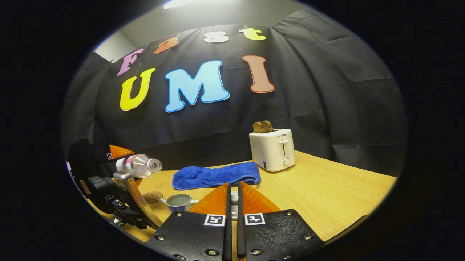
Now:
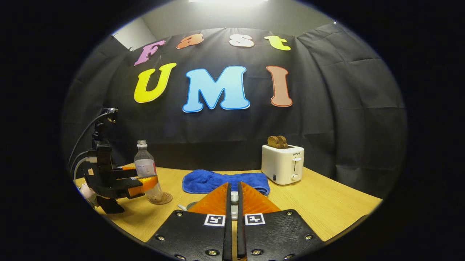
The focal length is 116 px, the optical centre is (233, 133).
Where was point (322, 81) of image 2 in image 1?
[302, 63]
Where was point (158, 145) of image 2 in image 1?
[148, 149]
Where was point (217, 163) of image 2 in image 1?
[206, 159]
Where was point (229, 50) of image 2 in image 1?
[204, 48]
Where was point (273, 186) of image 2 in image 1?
[264, 174]
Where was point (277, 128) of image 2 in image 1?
[262, 114]
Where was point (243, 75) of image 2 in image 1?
[220, 68]
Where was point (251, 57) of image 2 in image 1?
[226, 51]
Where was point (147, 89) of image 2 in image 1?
[131, 96]
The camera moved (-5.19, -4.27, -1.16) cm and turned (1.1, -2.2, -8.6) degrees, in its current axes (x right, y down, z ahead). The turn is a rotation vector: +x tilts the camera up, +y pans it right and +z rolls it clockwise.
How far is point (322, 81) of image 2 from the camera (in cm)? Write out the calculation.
In image 1: (302, 63)
Lens distortion: too large to triangulate
Depth ≈ 54.0 cm
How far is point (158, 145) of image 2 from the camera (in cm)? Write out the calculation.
In image 1: (148, 149)
Lens distortion: too large to triangulate
Depth ≈ 60.0 cm
